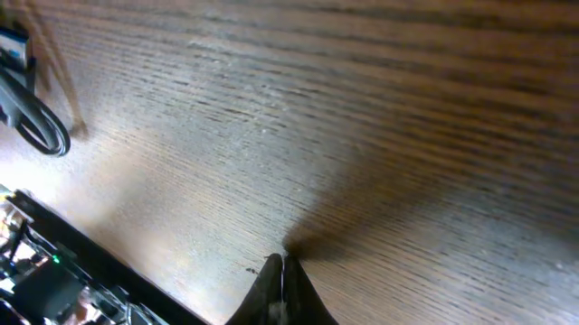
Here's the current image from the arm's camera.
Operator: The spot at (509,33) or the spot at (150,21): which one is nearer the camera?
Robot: the spot at (509,33)
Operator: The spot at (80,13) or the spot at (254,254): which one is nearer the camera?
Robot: the spot at (80,13)
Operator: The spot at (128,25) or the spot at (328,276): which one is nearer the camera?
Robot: the spot at (128,25)
